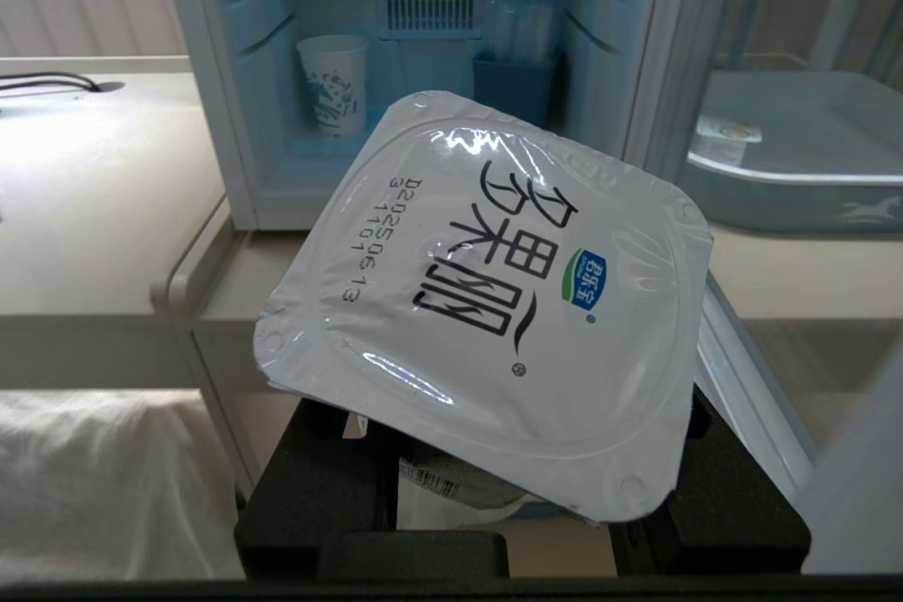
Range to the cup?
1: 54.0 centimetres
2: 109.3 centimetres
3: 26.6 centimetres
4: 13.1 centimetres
1
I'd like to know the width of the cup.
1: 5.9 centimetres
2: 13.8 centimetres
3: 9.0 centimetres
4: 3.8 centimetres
1
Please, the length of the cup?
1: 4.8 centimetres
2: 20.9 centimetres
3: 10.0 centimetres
3
